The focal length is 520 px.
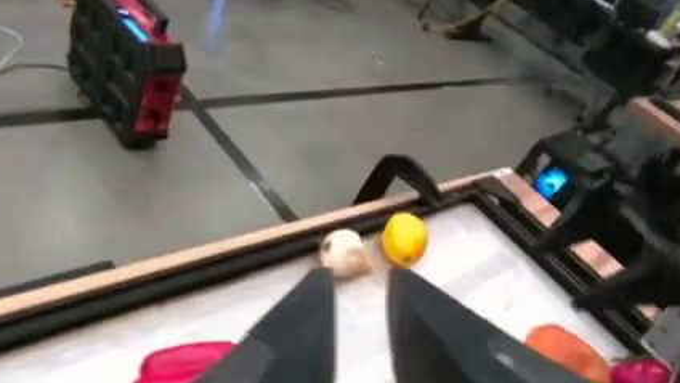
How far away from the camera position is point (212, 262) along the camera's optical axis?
0.476 meters

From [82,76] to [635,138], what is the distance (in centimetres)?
211.9

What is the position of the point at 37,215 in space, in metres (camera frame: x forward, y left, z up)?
(1.529, 0.923, -0.073)

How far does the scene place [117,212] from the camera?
5.497 feet

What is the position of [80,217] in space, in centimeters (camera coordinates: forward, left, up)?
(160.0, 82.2, -8.2)

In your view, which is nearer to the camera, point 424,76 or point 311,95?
point 311,95

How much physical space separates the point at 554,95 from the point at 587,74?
336 mm

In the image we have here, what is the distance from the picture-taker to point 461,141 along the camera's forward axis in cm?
330.8

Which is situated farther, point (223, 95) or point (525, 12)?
point (525, 12)

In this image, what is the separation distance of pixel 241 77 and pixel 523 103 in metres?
2.688

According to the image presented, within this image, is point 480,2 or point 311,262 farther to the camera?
point 480,2

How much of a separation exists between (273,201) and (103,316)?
1672mm

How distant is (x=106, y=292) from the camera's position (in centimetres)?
40.6

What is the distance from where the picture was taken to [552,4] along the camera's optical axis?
486.9 centimetres

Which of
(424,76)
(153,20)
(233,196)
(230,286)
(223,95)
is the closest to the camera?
(230,286)

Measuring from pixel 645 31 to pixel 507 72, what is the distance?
118.5 cm

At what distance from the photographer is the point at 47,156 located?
1727 millimetres

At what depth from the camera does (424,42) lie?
4.599 meters

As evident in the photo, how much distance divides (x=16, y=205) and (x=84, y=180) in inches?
9.32

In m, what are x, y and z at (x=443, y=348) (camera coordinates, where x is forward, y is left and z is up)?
(0.071, -0.014, -0.022)

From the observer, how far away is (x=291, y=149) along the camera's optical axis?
2.415 meters

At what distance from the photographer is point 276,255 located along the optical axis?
0.517 meters

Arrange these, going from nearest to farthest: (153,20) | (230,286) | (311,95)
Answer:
(230,286) < (153,20) < (311,95)
